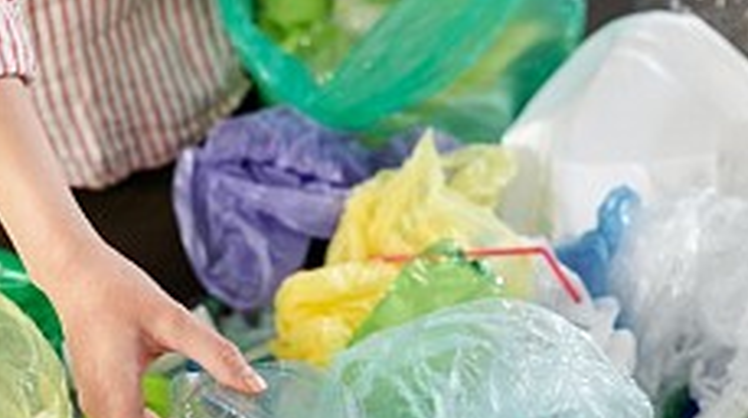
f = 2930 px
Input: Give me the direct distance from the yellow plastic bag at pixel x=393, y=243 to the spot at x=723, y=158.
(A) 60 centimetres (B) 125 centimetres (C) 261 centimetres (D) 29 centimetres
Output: D
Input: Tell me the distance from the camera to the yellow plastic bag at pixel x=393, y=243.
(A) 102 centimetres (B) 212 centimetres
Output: B
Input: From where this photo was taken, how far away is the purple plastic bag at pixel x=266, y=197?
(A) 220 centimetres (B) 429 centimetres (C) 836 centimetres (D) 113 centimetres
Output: A
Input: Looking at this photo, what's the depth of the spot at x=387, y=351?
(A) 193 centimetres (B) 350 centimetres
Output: A
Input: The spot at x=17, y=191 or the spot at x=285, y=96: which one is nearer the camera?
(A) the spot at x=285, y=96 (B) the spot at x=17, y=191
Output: B
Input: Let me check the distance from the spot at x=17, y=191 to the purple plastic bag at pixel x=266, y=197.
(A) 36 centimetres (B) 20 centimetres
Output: A
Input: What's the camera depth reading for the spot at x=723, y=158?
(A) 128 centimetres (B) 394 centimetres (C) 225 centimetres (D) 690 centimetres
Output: C
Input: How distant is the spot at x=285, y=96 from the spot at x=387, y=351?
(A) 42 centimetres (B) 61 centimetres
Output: A
